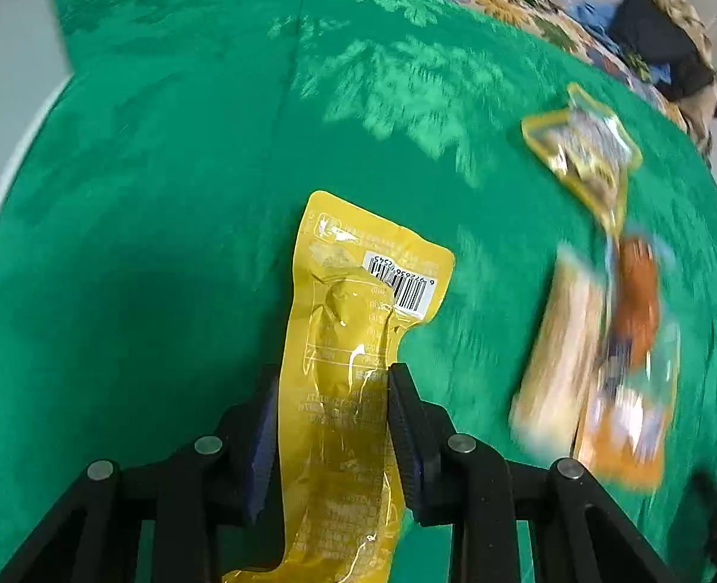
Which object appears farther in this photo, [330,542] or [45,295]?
[45,295]

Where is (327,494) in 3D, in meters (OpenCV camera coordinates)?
(-0.008, 0.058, 0.093)

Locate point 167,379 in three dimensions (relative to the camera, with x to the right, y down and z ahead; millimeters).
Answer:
(-71, 33, 121)

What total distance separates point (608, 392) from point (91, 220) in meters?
0.27

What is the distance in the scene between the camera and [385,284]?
12.5 cm

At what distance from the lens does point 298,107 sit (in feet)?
0.61

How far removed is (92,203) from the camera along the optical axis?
13.7 centimetres

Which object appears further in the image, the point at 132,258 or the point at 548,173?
the point at 548,173

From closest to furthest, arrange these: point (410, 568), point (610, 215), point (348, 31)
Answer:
point (410, 568) < point (610, 215) < point (348, 31)

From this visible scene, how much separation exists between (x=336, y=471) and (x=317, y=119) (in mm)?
172

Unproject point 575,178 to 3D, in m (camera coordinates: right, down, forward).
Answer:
(0.147, -0.074, 0.208)

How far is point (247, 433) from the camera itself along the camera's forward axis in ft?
0.26

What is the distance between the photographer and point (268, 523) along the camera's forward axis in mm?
110

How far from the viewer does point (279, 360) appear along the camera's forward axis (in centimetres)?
13.5

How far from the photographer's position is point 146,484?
6.1 cm

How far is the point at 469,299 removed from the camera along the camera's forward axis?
0.542ft

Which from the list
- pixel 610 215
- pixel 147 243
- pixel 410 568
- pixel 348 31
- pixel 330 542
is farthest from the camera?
pixel 348 31

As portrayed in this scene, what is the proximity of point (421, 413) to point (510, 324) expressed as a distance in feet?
0.32

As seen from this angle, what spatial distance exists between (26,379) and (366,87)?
24.3cm

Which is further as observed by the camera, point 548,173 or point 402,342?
point 548,173

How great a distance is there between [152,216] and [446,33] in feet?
0.98

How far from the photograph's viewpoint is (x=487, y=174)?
0.20 m

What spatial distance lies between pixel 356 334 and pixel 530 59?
14.55 inches
